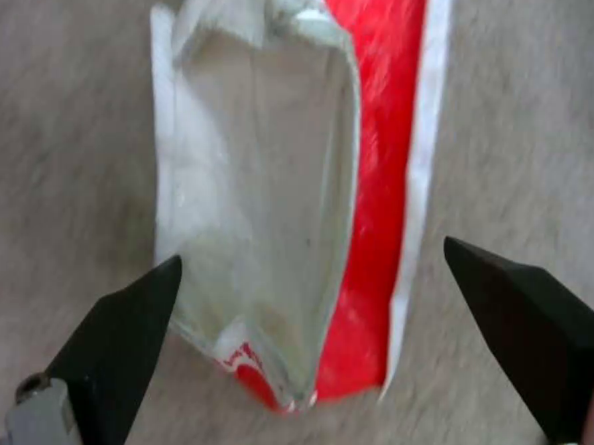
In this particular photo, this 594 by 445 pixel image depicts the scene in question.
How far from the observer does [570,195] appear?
230 mm

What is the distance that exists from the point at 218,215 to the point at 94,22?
0.219ft

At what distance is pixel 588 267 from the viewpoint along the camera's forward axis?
244 millimetres

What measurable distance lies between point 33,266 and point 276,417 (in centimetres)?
10.5

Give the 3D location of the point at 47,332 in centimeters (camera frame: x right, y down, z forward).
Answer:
(-8.6, 2.9, 11.1)

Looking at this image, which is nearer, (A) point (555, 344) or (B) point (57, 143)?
(A) point (555, 344)

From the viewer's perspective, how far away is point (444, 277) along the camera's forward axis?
7.30 inches

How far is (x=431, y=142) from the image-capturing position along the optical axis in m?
0.17

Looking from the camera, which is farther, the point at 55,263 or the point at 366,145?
the point at 366,145

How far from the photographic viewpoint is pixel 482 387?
20.4 cm

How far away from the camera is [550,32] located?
0.21 metres

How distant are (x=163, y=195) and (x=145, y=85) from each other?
3.1 centimetres

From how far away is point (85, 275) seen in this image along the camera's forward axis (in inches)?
4.51

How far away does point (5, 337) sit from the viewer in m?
0.11

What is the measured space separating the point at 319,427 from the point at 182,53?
0.14 meters

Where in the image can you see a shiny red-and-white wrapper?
(315,183)

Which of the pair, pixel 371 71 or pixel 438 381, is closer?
pixel 371 71

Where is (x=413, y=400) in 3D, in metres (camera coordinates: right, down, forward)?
(0.064, 0.073, 0.182)
